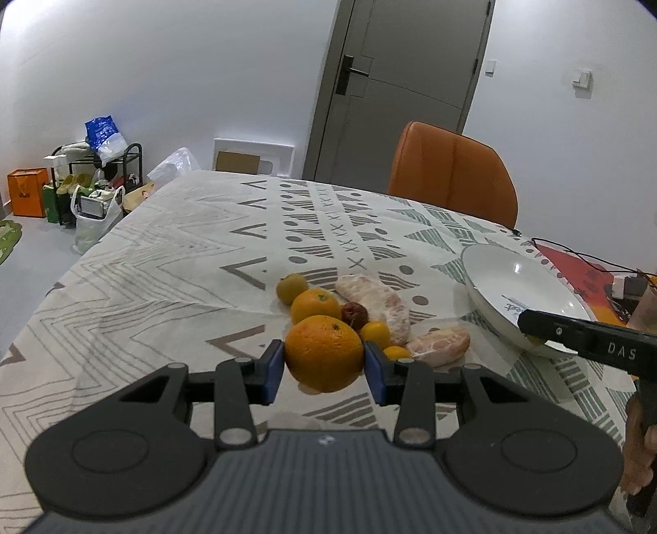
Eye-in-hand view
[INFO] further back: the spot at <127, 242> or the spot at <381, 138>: The spot at <381, 138>.
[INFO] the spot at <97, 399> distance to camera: 140 millimeters.
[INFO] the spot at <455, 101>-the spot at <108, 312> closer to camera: The spot at <108, 312>.
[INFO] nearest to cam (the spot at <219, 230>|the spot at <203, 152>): The spot at <219, 230>.
